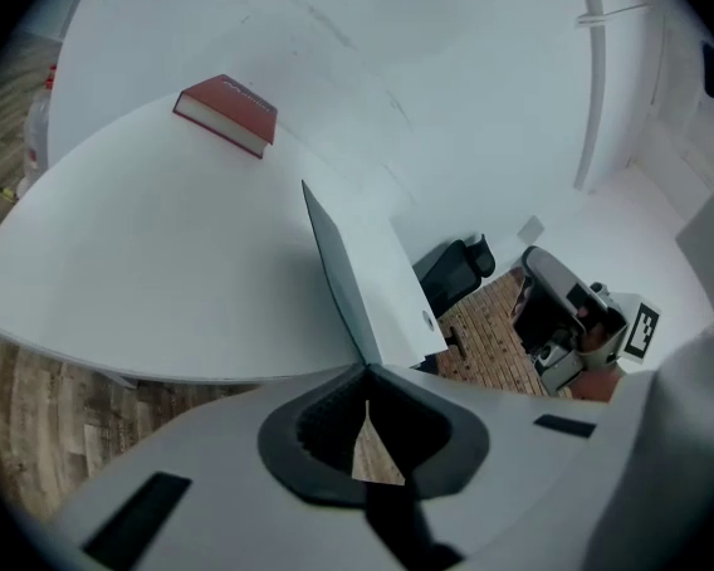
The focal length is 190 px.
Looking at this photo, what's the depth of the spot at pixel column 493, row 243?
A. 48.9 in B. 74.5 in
A.
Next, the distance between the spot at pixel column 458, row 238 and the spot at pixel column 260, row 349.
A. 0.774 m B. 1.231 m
B.
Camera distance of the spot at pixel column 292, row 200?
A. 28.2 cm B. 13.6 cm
A.
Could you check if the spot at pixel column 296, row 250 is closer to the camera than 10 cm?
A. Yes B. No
B.
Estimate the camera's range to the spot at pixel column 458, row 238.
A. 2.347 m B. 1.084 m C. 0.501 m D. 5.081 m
B.
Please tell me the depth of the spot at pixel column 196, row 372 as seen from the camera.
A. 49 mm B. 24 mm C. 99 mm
C.
